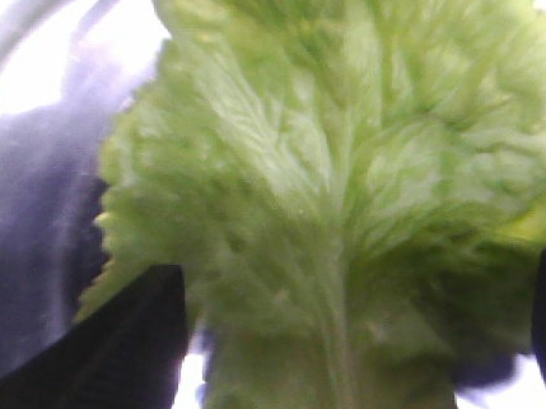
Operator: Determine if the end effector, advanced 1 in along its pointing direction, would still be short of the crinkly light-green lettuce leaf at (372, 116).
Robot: No
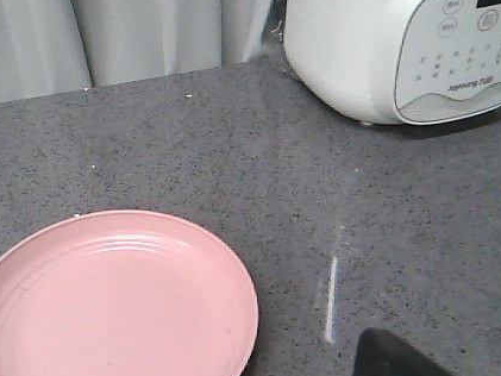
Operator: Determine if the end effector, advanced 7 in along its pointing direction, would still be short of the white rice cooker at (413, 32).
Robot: Yes
